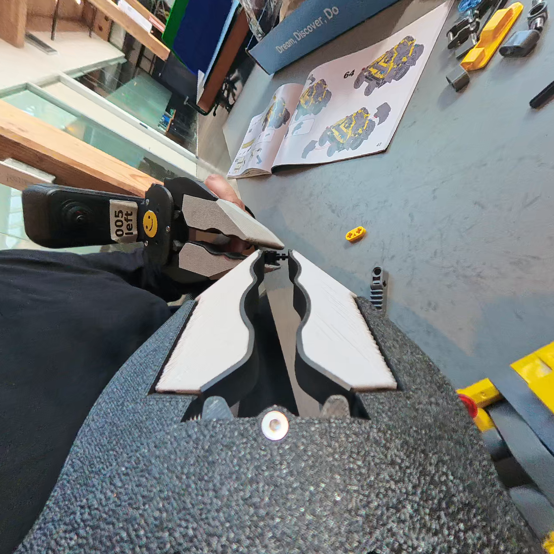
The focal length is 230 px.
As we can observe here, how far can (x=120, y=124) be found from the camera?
13.525 ft

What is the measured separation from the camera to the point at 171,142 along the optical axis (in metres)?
4.741

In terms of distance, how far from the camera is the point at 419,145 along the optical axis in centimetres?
16.4

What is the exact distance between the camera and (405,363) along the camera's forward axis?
7.0cm

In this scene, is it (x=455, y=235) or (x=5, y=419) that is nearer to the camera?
(x=455, y=235)

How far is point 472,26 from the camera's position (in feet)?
0.510

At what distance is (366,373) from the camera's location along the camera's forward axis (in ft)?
0.221

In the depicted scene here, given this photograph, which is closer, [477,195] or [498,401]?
[498,401]

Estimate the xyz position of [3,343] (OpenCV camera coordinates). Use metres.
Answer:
(-0.260, 0.063, 0.221)

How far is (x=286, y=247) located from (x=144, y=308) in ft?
0.724

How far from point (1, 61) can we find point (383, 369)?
18.313 ft

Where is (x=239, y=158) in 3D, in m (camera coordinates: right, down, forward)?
(-0.072, -0.229, 0.449)

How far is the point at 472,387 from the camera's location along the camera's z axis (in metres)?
0.086

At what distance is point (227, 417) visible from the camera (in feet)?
0.185

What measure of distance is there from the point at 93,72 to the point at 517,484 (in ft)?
24.579

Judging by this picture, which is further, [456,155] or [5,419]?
[5,419]

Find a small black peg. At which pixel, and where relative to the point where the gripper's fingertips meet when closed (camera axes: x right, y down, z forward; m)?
(273, 257), offset (-0.002, 0.000, 0.008)

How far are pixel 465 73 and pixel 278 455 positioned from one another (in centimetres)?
22.6

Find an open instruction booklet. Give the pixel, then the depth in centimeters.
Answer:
[344, 114], 24.0 centimeters
